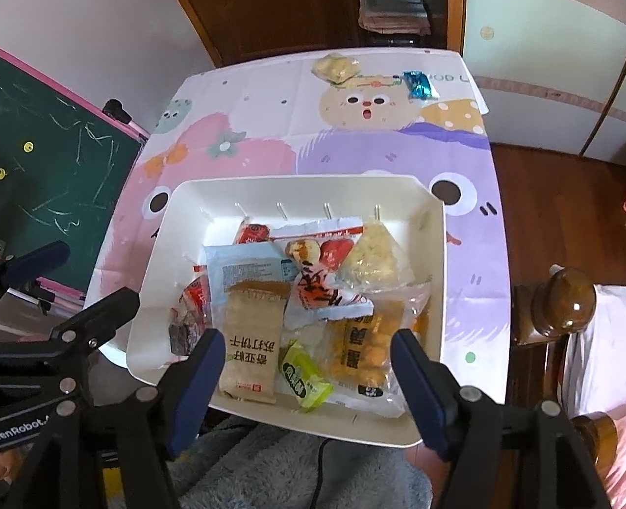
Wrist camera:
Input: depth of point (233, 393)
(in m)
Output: 0.284
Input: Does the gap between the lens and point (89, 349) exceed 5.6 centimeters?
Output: yes
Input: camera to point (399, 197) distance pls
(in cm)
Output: 31.4
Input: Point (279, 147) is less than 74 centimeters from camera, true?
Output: yes
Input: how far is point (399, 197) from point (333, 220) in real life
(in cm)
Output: 8.3
